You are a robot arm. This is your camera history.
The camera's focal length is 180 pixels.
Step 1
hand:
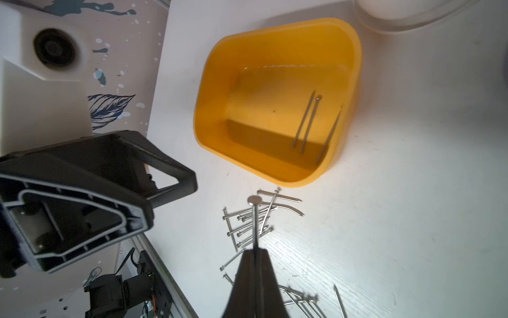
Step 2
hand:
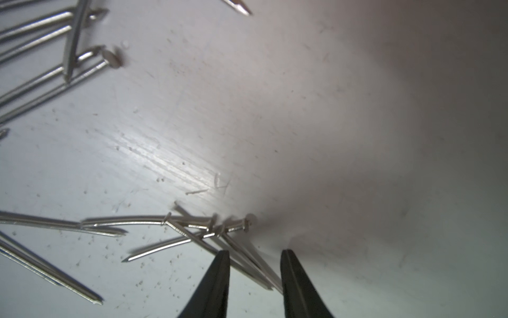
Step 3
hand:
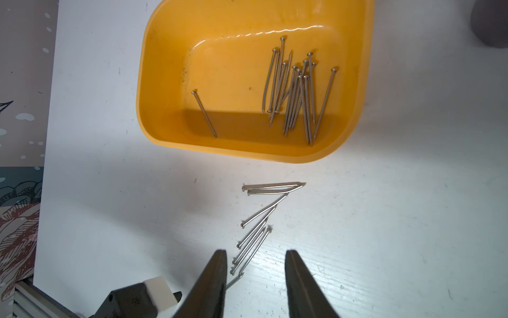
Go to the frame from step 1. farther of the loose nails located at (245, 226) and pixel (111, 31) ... pixel (111, 31)
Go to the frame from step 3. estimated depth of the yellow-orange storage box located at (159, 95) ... 9.3 inches
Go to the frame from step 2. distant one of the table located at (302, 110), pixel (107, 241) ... pixel (107, 241)
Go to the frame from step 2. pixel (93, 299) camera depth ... 4.4 inches
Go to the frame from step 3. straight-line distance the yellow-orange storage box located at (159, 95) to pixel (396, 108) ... 11.0 inches
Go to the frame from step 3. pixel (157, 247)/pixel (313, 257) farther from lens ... pixel (157, 247)
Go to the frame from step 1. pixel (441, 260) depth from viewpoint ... 6.3 inches
